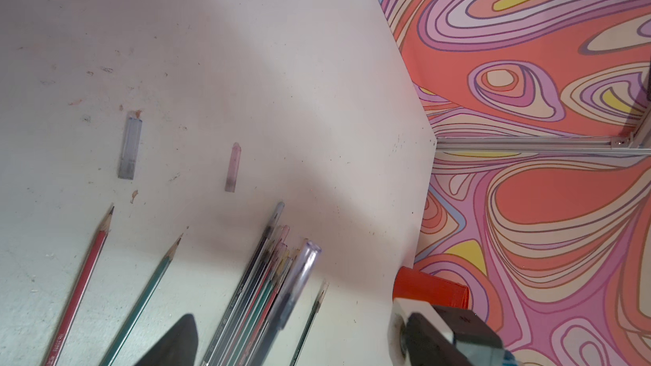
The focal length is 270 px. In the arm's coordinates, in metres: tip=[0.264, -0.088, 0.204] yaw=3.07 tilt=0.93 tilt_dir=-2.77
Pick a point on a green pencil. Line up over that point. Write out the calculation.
Green pencil: at (139, 304)
Where the gripper would land: (120, 228)
Error right in the image ≈ 0.010 m
Error up in the image ≈ -0.064 m
Image right, in the arm's axes = (cos(yaw), sin(yaw)) = (cos(3.07), sin(3.07)) = (-0.997, 0.072)
Image up, in the arm's axes = (-sin(yaw), cos(yaw)) = (-0.072, -0.997)
Move = error right × image right + error up × image up = 0.010 × (-0.997, 0.072) + (-0.064) × (-0.072, -0.997) = (-0.005, 0.065) m
Goal = tip + move = (0.264, -0.088) + (-0.005, 0.065) = (0.259, -0.023) m
Length of the move = √((-0.005)² + 0.065²) = 0.065 m
Lined up already (within 0.02 m)? 0.065 ≥ 0.02, so no
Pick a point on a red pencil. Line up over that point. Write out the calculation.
Red pencil: at (75, 301)
Where the gripper would land: (120, 228)
Error right in the image ≈ -0.032 m
Error up in the image ≈ -0.044 m
Image right, in the arm's axes = (cos(yaw), sin(yaw)) = (cos(3.07), sin(3.07)) = (-0.997, 0.072)
Image up, in the arm's axes = (-sin(yaw), cos(yaw)) = (-0.072, -0.997)
Move = error right × image right + error up × image up = -0.032 × (-0.997, 0.072) + (-0.044) × (-0.072, -0.997) = (0.035, 0.042) m
Goal = tip + move = (0.264, -0.088) + (0.035, 0.042) = (0.299, -0.046) m
Length of the move = √(0.035² + 0.042²) = 0.055 m
Lined up already (within 0.02 m)? 0.055 ≥ 0.02, so no
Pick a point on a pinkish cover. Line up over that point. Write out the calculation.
Pinkish cover: at (233, 168)
Where the gripper would land: (120, 228)
Error right in the image ≈ 0.109 m
Error up in the image ≈ 0.039 m
Image right, in the arm's axes = (cos(yaw), sin(yaw)) = (cos(3.07), sin(3.07)) = (-0.997, 0.072)
Image up, in the arm's axes = (-sin(yaw), cos(yaw)) = (-0.072, -0.997)
Move = error right × image right + error up × image up = 0.109 × (-0.997, 0.072) + 0.039 × (-0.072, -0.997) = (-0.111, -0.031) m
Goal = tip + move = (0.264, -0.088) + (-0.111, -0.031) = (0.153, -0.119) m
Length of the move = √((-0.111)² + (-0.031)²) = 0.115 m
Lined up already (within 0.02 m)? 0.115 ≥ 0.02, so no
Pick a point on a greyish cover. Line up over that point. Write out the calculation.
Greyish cover: at (130, 144)
Where the gripper would land: (120, 228)
Error right in the image ≈ 0.011 m
Error up in the image ≈ 0.063 m
Image right, in the arm's axes = (cos(yaw), sin(yaw)) = (cos(3.07), sin(3.07)) = (-0.997, 0.072)
Image up, in the arm's axes = (-sin(yaw), cos(yaw)) = (-0.072, -0.997)
Move = error right × image right + error up × image up = 0.011 × (-0.997, 0.072) + 0.063 × (-0.072, -0.997) = (-0.016, -0.062) m
Goal = tip + move = (0.264, -0.088) + (-0.016, -0.062) = (0.248, -0.150) m
Length of the move = √((-0.016)² + (-0.062)²) = 0.064 m
Lined up already (within 0.02 m)? 0.064 ≥ 0.02, so no
